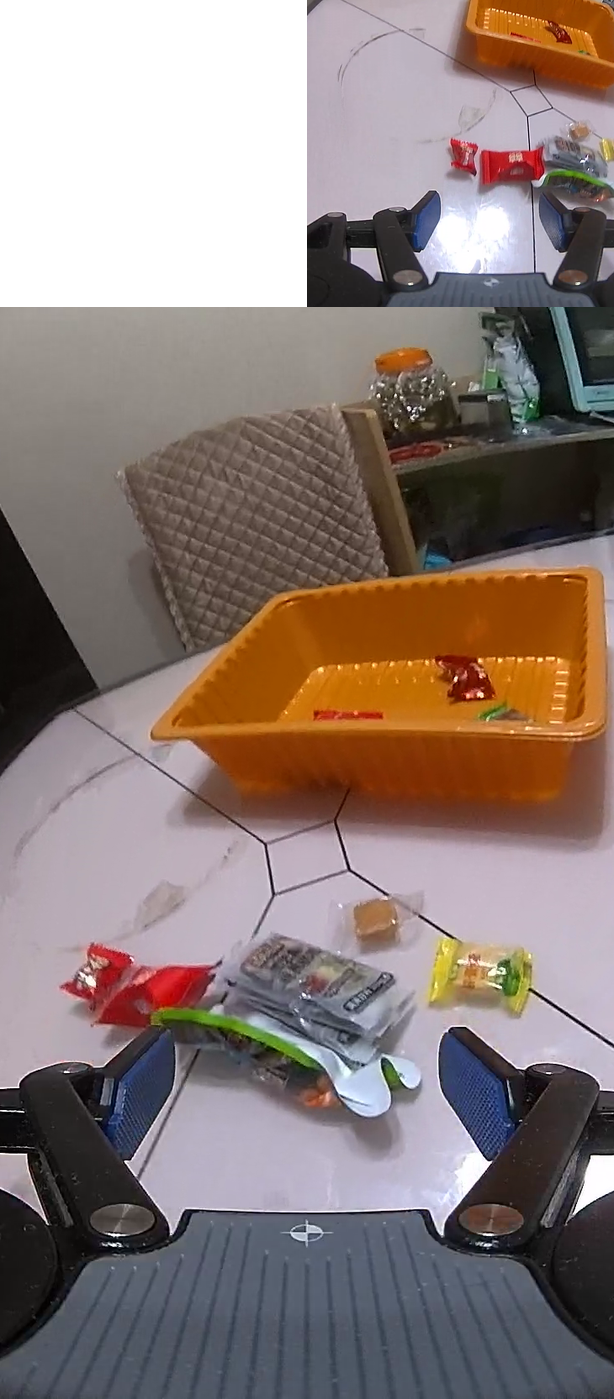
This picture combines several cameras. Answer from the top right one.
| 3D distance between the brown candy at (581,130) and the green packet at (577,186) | 9.2cm |
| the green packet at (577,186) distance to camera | 28.1cm |
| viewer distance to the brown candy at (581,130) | 33.8cm |
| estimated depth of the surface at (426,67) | 37.5cm |
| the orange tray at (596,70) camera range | 36.4cm |
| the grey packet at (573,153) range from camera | 29.6cm |
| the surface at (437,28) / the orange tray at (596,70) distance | 25.8cm |
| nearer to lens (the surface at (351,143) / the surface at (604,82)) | the surface at (351,143) |
